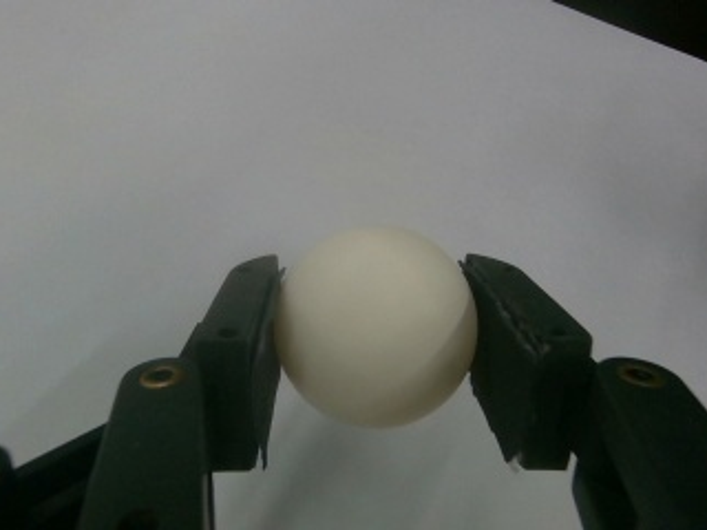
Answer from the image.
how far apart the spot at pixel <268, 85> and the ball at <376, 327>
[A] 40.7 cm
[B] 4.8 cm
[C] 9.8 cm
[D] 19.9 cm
[D]
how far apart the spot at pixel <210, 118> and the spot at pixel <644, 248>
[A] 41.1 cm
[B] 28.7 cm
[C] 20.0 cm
[C]
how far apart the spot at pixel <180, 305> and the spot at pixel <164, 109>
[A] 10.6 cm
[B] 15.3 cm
[A]
